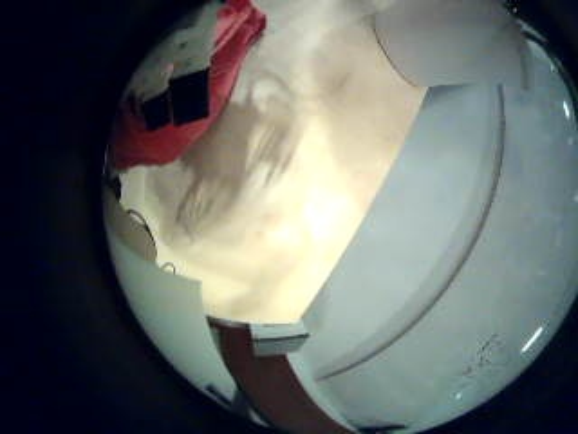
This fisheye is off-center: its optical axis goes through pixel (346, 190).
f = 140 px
> At what distance from the camera does pixel [331, 254] appear? Give it in mm.
Close to 202 mm.
> Pixel [363, 198] is it farther from camera than pixel [289, 94]?
yes
> Pixel [338, 295] and pixel [244, 163]: which one is nearer to the camera?
pixel [244, 163]
> How far is pixel [412, 91] from me, looking through this camera? Give it in mm.
About 187 mm from the camera.
> Give me the depth of pixel [277, 201]. Give it in mm.
Around 136 mm.
> Pixel [338, 295] and pixel [244, 163]: distance? Give it in mm.
856 mm
